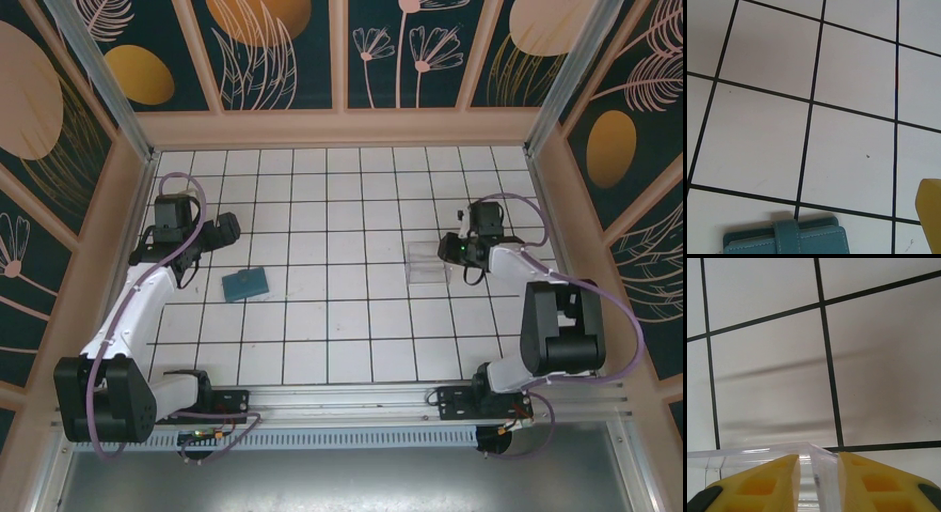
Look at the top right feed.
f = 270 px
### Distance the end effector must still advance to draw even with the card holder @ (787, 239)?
Roughly 72 millimeters.

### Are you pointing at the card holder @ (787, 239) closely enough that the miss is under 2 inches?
no

